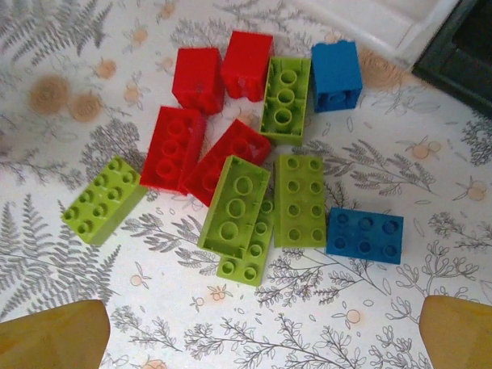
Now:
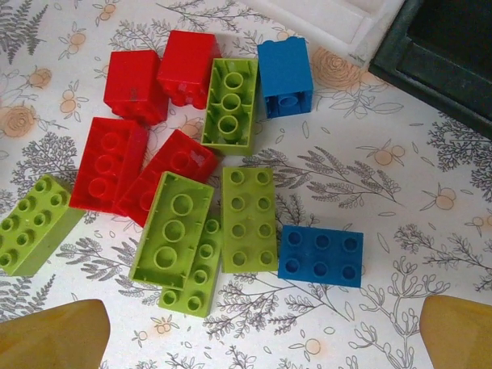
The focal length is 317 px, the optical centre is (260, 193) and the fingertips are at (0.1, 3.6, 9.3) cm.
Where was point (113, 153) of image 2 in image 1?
[178, 139]
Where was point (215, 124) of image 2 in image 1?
[270, 116]
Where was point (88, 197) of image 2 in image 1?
[156, 177]
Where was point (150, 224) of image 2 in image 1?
[218, 200]
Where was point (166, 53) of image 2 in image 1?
[229, 51]
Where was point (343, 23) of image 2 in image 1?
[391, 28]
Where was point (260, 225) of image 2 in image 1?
[312, 206]
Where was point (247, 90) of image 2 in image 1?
[298, 86]
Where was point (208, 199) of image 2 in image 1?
[265, 182]
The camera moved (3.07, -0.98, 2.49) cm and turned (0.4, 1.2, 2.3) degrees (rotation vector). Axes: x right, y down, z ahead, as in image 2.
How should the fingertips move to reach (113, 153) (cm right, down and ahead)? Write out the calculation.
Match in image 1: (178, 139)
Lens distortion: small
Corrected for the turn = (178, 139) rotated by (-0.4, -1.2, -2.3) degrees = (169, 144)
Parallax in x = 169 - 113 = 56 px
Pixels from centre = 169 - 260 = -91 px
Depth = (focal length × move right - pixels from centre × move ahead) / parallax = (317 × 3.07 - (-91) × 2.49) / 56 = (973.19 - (-226.59)) / 56 = 1199.78 / 56 = 21.4 cm
Right of the camera = (x - centre x) × depth / focal length = (113 - 260) × 21.4 / 317 = -9.9 cm
Down from the camera = (y - centre y) × depth / focal length = (153 - 193) × 21.4 / 317 = -2.7 cm
From the fingertips = (right, down, depth) - fingertips = (-9.9, -2.7, 21.4) - (0.1, 3.6, 9.3) = (-10.0, -6.3, 12.1) cm
Between the fingers? no
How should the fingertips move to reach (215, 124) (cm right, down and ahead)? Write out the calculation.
Match in image 1: (270, 116)
Lens distortion: small
Corrected for the turn = (270, 116) rotated by (-0.4, -1.2, -2.3) degrees = (260, 118)
Parallax in x = 260 - 215 = 45 px
Pixels from centre = 260 - 260 = 0 px
Depth = (focal length × move right - pixels from centre × move ahead) / parallax = (317 × 3.07 - 0 × 2.49) / 45 = (973.19 - 0) / 45 = 973.19 / 45 = 21.6 cm
Right of the camera = (x - centre x) × depth / focal length = (215 - 260) × 21.6 / 317 = -3.1 cm
Down from the camera = (y - centre y) × depth / focal length = (124 - 193) × 21.6 / 317 = -4.7 cm
From the fingertips = (right, down, depth) - fingertips = (-3.1, -4.7, 21.6) - (0.1, 3.6, 9.3) = (-3.2, -8.3, 12.3) cm
Between the fingers? no
